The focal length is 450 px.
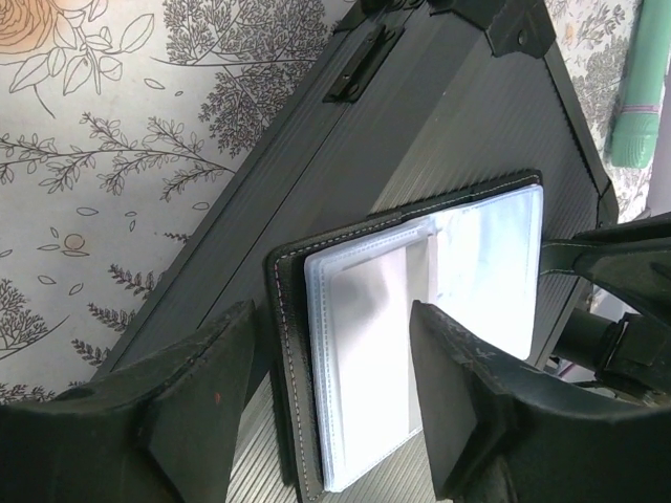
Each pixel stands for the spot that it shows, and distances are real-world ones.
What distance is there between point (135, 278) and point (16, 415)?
7.29 inches

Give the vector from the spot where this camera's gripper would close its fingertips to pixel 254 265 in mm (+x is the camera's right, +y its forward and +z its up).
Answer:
(-31, 23, 15)

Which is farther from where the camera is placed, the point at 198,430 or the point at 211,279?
the point at 211,279

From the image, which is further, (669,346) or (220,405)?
(669,346)

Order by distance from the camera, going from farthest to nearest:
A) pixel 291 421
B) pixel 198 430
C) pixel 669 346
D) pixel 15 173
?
pixel 669 346 > pixel 15 173 > pixel 291 421 > pixel 198 430

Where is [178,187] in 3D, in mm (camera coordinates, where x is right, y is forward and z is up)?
(-75, 216, 31)

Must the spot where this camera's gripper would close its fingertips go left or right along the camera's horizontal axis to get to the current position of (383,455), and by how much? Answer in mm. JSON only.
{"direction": "right", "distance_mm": 19}

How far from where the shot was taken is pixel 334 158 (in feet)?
0.578

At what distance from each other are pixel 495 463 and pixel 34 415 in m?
0.064

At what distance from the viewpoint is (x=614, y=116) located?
52.3cm

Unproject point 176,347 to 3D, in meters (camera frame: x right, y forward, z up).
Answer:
(-0.035, 0.101, -0.021)

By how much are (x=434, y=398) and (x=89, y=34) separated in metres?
0.185

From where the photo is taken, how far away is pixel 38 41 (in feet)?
0.554

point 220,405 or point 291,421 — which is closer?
point 220,405

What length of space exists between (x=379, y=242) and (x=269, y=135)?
99mm

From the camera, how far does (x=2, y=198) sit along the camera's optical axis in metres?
0.174

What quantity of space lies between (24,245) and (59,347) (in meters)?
0.048

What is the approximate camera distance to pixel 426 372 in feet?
0.406

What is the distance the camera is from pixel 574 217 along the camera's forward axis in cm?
26.1

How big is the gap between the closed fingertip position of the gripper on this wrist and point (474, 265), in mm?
78

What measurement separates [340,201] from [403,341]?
0.058 metres

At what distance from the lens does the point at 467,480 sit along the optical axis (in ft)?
0.280

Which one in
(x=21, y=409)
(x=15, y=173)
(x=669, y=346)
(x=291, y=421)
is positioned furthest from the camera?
(x=669, y=346)

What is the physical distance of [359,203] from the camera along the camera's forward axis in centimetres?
16.2

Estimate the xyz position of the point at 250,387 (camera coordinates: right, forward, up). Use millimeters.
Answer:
(-28, 149, -45)

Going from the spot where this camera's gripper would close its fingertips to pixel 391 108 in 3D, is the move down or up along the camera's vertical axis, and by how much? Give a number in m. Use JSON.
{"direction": "up", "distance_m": 0.074}

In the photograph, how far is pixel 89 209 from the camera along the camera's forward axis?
0.194 metres
